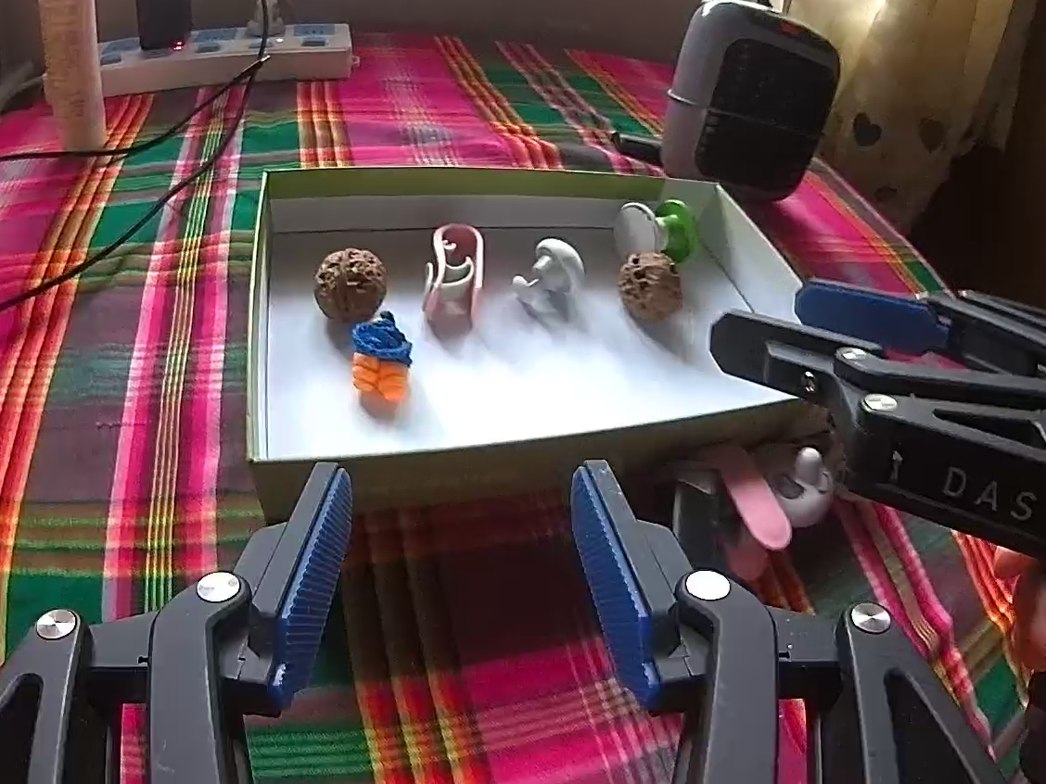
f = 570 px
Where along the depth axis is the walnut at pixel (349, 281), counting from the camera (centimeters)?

20.9 cm.

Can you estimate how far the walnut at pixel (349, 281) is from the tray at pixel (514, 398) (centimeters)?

7.5 cm.

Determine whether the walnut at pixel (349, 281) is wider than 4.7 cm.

No.

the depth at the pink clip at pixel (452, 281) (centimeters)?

23.6 cm.

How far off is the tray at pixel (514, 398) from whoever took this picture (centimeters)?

21.2 cm.

